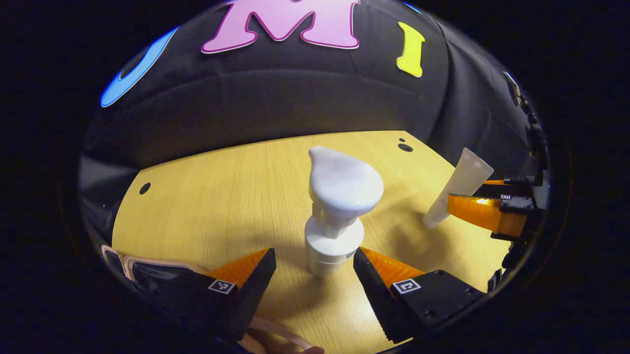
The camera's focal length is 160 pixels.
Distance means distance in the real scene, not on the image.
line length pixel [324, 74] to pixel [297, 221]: 13.9 in
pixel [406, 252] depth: 8.1 in
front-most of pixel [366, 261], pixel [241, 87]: pixel [366, 261]
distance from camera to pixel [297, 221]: 9.9 in
